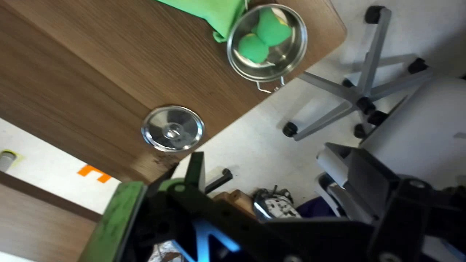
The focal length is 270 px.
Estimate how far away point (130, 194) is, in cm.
10.7
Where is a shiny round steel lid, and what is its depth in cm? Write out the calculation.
Pixel: (172, 129)
Edges: (141, 128), (204, 128)
Apparent size = 204 - 141 = 63 px
Physical size ≈ 9.8 cm
Distance = focal length × physical size / apparent size = 270 × 9.8 / 63 = 42.0 cm
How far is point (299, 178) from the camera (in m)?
1.58
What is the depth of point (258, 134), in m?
1.34
